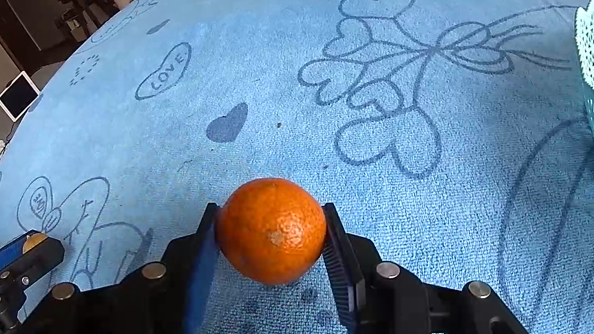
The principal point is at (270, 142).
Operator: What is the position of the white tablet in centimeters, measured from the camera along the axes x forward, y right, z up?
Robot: (119.3, -125.7, 20.4)
